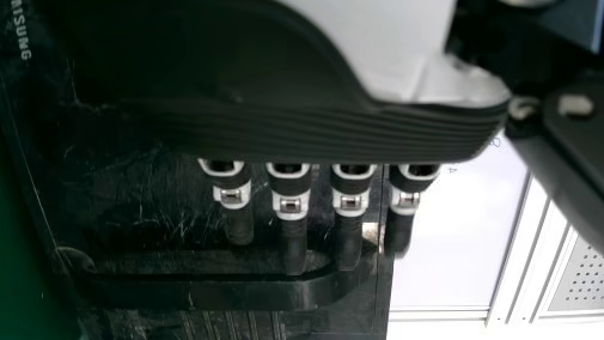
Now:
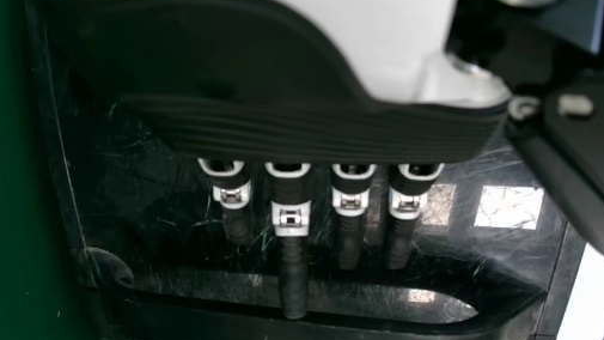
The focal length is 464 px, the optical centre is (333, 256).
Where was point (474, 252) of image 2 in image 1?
[321, 219]
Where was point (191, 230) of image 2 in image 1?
[131, 228]
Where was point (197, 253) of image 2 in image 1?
[138, 241]
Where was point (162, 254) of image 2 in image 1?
[113, 245]
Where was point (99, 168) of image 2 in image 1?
[62, 192]
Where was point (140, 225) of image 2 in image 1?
[96, 227]
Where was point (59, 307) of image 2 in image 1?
[40, 293]
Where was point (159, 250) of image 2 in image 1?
[111, 242]
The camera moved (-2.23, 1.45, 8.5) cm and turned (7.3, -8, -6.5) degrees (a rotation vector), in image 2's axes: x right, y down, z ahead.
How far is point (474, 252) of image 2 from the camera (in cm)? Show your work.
Match in image 1: (321, 219)
Lens distortion: small
Without the rotation = (321, 219) rotated by (-7.3, 8, 6.5) degrees = (387, 281)
Disparity in x = 387 - 474 = -87 px
Pixels from centre = 387 - 333 = 54 px
Depth = (focal length * move right - pixels from centre * move ahead) / disparity = (464 * (-2.23) - 54 * 8.5) / (-87) = (-1034.72 - 459) / (-87) = -1493.72 / (-87) = 17.2 cm
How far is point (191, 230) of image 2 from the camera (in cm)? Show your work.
Match in image 1: (131, 228)
Lens distortion: too large to triangulate
Estimated depth ≈ 17.3 cm
